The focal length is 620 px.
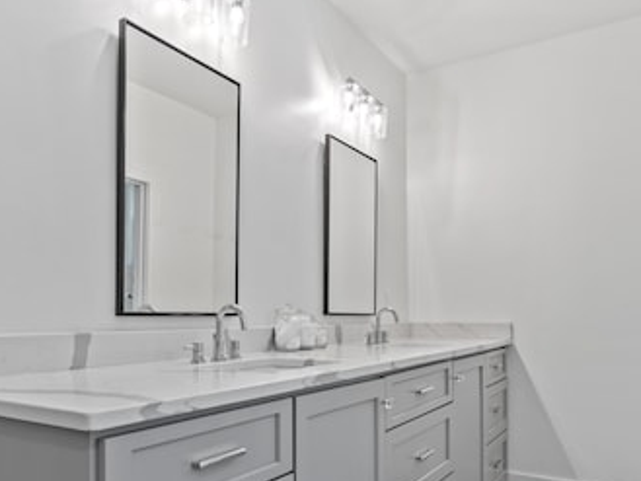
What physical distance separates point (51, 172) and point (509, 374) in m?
2.59

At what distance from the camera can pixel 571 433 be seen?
3.12 m

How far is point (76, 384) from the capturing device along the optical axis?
3.78 feet

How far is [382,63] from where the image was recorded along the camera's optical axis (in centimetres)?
339

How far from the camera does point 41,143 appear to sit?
1397 millimetres

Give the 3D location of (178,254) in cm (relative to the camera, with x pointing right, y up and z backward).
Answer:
(-42, -4, -179)

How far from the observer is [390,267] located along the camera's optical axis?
3.34 m

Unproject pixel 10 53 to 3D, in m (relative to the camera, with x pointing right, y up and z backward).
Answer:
(-0.70, 0.42, -1.35)

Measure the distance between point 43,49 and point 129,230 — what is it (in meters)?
0.48

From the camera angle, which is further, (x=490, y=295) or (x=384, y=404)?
(x=490, y=295)

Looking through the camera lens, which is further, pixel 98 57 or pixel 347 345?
pixel 347 345

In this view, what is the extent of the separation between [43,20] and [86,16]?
0.45 ft

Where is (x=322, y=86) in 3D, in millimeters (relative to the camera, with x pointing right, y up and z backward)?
(-6, 648, -2737)

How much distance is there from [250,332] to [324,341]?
1.30 ft

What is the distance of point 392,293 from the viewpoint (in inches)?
131

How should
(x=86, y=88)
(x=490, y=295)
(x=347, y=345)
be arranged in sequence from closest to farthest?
(x=86, y=88), (x=347, y=345), (x=490, y=295)

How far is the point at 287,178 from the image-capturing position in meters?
2.43

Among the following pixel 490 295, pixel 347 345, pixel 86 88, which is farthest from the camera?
pixel 490 295

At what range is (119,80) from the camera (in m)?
1.62

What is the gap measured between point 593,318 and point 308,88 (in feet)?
5.72

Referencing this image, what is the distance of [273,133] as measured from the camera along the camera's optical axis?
7.75 feet

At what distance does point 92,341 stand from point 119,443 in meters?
0.65

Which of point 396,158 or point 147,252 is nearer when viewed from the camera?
point 147,252
